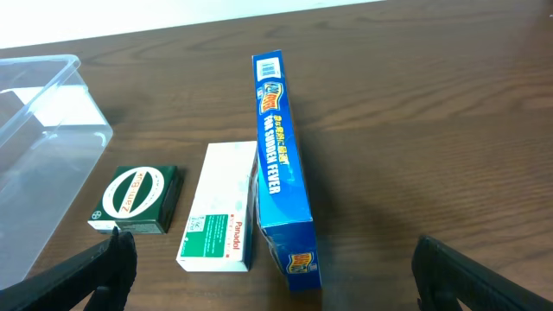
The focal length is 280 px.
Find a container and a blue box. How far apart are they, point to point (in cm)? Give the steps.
Container: pixel (56, 132), depth ≈ 27.2 cm
Blue box: pixel (285, 218), depth ≈ 13.0 cm
Gap across the image ≈ 22.5 cm
Depth gap = 27.2 − 13.0 = 14.2 cm
Distance = √(gap across the image² + depth gap²) = √(22.5² + 14.2²) = 26.6 cm
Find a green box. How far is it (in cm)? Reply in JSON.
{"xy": [135, 208], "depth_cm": 24.0}
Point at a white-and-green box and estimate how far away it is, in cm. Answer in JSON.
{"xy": [216, 243], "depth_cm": 20.9}
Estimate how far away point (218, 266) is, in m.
0.210
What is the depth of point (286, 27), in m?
0.508
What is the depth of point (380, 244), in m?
0.222
